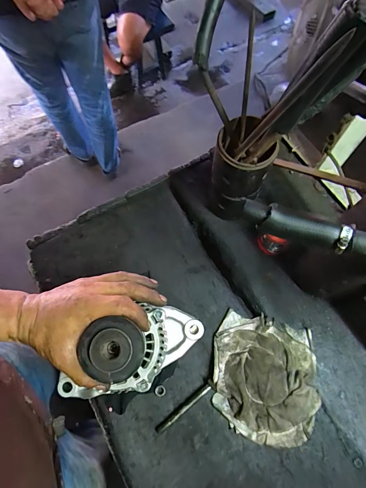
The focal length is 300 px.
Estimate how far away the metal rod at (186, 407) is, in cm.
43.6
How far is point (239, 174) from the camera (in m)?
0.427
